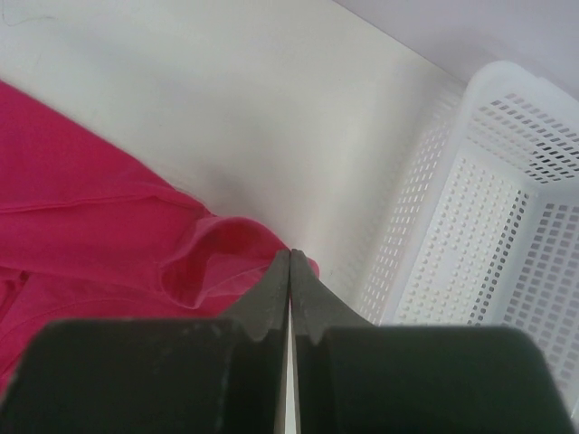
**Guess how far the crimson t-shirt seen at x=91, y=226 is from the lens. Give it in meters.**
The depth is 0.298 m.

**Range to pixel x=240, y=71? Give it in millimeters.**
It's about 333 mm away.

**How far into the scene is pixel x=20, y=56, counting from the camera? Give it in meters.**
Estimated at 0.284 m.

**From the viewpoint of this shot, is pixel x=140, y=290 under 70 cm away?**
Yep

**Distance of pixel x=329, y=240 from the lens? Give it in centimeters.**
It's 37.4 cm away.

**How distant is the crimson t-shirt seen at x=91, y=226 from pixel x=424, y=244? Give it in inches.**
Estimated: 13.5 in.

